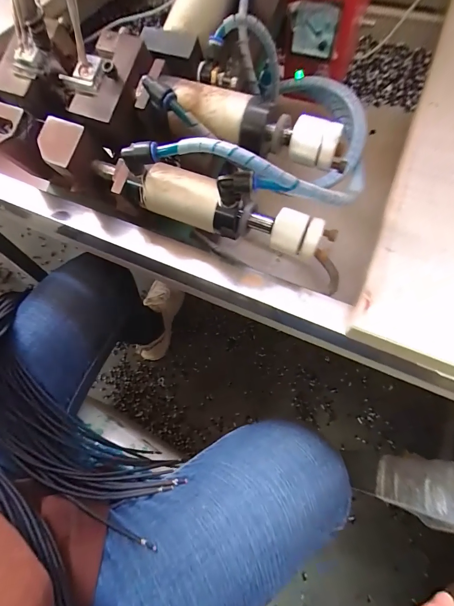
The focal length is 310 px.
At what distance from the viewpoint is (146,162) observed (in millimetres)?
210

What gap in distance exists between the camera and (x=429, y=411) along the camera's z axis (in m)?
0.74

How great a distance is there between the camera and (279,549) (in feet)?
0.85

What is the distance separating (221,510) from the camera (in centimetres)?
27.2

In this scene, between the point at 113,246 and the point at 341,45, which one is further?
the point at 341,45

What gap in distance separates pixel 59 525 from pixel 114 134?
384mm

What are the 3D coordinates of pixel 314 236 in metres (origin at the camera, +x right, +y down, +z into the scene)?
(0.057, -0.043, 0.199)

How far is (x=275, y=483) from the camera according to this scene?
27.5 cm

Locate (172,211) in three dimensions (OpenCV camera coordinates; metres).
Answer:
(-0.042, -0.069, 0.232)

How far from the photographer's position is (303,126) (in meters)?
0.20

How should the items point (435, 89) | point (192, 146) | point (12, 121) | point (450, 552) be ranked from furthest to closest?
1. point (450, 552)
2. point (435, 89)
3. point (12, 121)
4. point (192, 146)

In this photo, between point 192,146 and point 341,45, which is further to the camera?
point 341,45

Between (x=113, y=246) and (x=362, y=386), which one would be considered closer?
(x=113, y=246)

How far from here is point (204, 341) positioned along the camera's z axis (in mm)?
922

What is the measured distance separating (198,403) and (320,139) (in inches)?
30.09

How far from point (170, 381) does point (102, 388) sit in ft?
0.64

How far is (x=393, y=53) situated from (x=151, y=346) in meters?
0.78

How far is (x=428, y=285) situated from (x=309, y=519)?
0.716ft

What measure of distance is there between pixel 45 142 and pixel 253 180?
16.2 cm

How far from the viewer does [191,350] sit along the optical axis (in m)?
0.91

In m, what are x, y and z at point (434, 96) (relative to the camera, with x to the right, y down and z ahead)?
(0.194, -0.193, 0.285)

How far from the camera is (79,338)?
396mm

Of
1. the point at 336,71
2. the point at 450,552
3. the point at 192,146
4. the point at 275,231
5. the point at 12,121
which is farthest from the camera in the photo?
the point at 450,552
